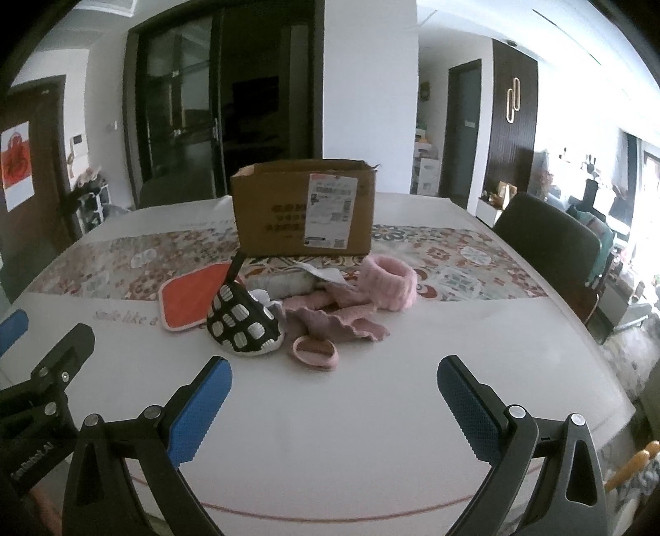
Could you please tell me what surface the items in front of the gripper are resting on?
They are resting on a white tabletop with a patterned decorative band across it.
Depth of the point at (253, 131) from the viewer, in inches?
58.9
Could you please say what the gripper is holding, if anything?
The gripper with the blue pads in the foreground is not holding anything, as its jaws are open and empty.
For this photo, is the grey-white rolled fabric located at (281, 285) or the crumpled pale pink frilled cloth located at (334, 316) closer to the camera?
crumpled pale pink frilled cloth
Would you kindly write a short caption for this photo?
A robot gripper faces a small pile of pink and patterned fabric items and a cardboard box on a table in a home.
